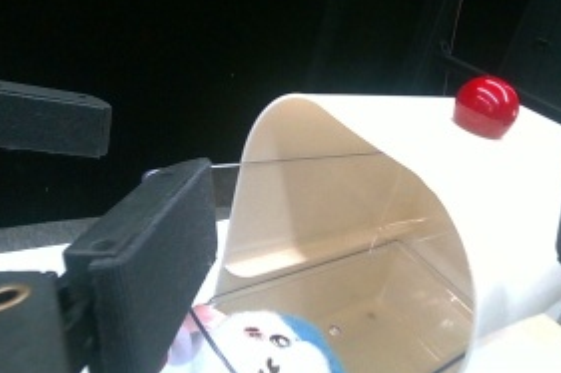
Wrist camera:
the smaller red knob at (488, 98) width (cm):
2.4
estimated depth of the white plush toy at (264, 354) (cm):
14.4
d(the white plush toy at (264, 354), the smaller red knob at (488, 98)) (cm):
12.5
